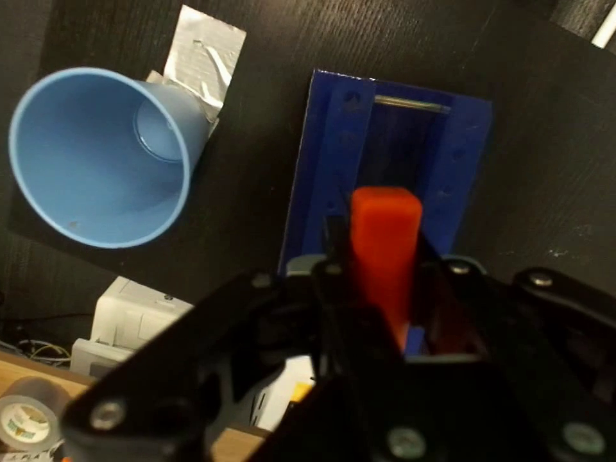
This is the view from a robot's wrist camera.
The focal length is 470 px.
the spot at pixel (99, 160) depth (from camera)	29.8 cm
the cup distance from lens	29.8 cm
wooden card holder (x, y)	wooden card holder not visible
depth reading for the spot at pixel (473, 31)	32.6 cm
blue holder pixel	(323, 161)
